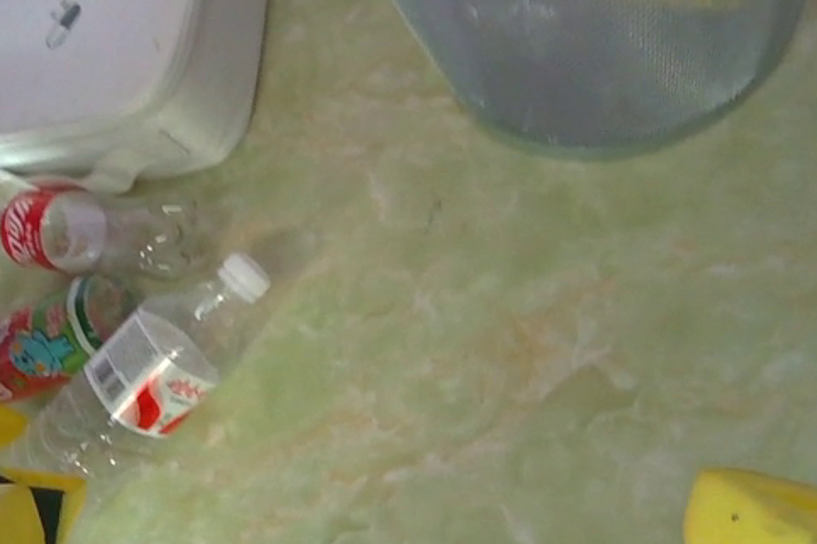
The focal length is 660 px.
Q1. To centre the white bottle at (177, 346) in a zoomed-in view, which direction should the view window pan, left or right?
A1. Left.

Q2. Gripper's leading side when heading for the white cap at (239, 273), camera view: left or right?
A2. Left.

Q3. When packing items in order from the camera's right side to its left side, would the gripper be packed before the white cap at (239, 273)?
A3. Yes.

